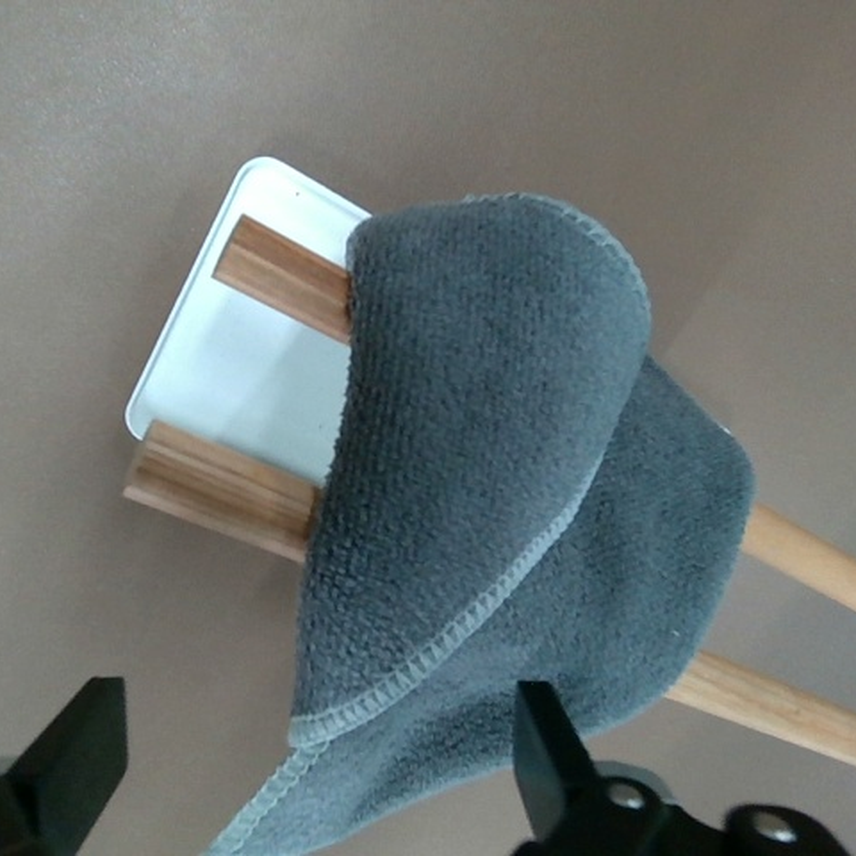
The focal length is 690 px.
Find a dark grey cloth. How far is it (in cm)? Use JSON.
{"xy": [535, 507], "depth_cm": 13.4}
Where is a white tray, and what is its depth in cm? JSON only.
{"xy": [239, 375], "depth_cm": 25.0}
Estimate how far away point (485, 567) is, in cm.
13.0
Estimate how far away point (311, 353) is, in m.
0.25
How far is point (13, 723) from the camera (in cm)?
27.4
